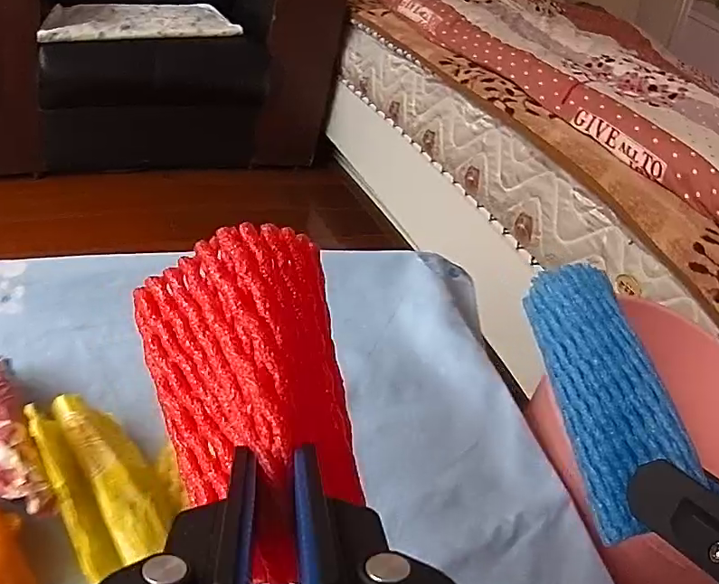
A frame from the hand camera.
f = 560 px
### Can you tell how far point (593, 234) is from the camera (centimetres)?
Roughly 75.5 cm.

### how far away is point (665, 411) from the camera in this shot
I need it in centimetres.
Roughly 15.0 cm.

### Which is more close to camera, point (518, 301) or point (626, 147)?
Point (626, 147).

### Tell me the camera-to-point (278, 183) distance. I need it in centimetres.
Roughly 144.5 cm.

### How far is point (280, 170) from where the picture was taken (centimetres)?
Roughly 150.0 cm.

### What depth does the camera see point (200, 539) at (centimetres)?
Roughly 8.7 cm.

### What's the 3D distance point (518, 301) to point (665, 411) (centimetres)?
Roughly 78.0 cm.

